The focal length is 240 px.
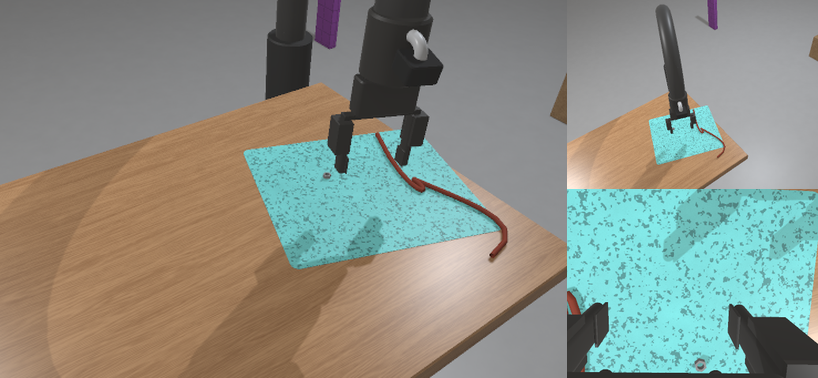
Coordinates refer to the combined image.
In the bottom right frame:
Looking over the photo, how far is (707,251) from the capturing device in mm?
207

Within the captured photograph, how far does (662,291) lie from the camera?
209 mm

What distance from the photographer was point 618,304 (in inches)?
8.12

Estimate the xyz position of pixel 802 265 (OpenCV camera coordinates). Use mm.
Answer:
(98, -16, 219)

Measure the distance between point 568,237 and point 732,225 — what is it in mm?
137

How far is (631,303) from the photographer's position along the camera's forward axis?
0.680 feet

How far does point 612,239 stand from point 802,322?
0.607 ft

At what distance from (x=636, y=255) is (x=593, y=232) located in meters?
0.04

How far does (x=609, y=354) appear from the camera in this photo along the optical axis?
0.21 meters

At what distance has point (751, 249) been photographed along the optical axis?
21.1 cm

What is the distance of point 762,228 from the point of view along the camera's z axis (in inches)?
8.22

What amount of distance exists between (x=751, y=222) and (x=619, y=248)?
0.376 feet

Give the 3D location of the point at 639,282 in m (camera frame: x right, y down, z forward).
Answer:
(-0.046, -0.001, 0.205)

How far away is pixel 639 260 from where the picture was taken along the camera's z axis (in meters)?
0.20
